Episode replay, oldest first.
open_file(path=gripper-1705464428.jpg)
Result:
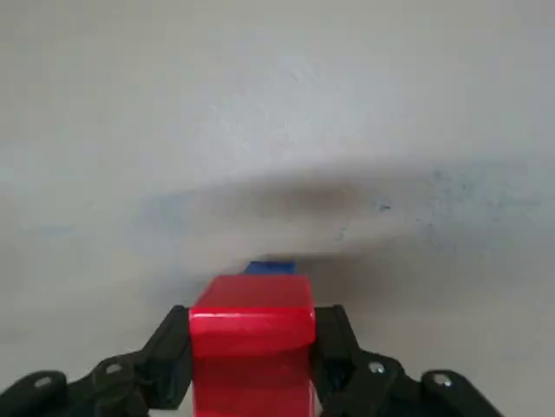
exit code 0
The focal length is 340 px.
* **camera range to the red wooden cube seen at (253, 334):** 12.1 cm
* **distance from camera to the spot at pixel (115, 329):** 24.9 cm
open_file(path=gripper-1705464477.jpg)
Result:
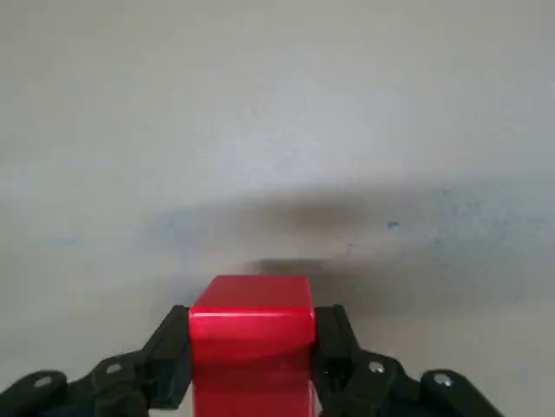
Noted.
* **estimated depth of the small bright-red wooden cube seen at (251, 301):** 12.8 cm
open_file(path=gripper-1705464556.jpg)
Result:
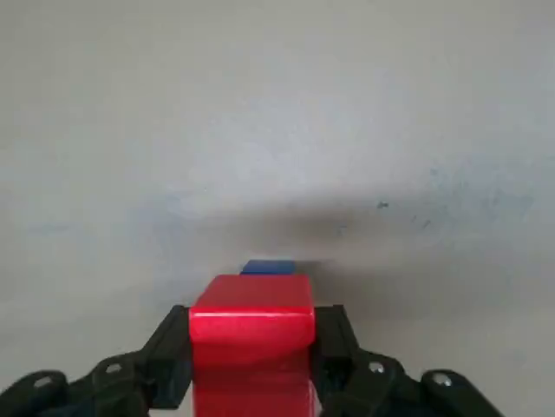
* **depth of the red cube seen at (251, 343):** 12.2 cm
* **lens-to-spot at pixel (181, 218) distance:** 23.7 cm
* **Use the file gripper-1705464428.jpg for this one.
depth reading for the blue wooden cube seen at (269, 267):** 22.1 cm
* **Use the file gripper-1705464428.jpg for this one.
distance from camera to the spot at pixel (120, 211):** 23.6 cm
